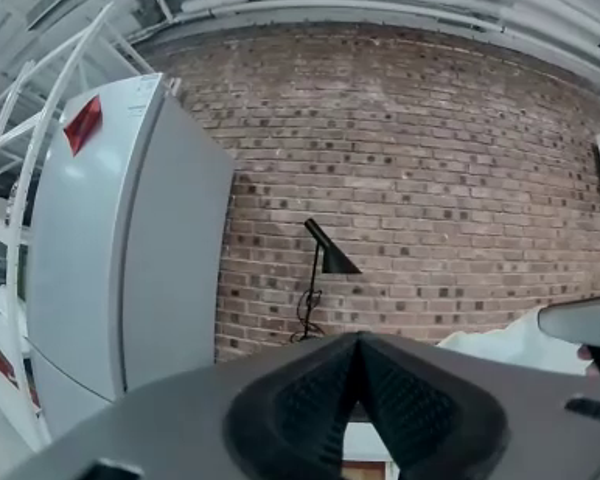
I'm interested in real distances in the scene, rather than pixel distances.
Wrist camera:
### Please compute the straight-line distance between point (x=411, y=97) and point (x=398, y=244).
The estimated distance from point (x=398, y=244) to point (x=411, y=97) is 0.768 m.

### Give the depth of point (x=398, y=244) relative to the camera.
The range from the camera to point (x=398, y=244) is 0.929 m.

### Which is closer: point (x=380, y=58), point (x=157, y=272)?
Between point (x=380, y=58) and point (x=157, y=272), the one closer to the camera is point (x=157, y=272).

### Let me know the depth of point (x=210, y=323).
Seen from the camera, point (x=210, y=323) lies at a depth of 0.954 m.

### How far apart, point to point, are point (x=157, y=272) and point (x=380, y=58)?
From point (x=157, y=272) to point (x=380, y=58) it is 1.419 m.

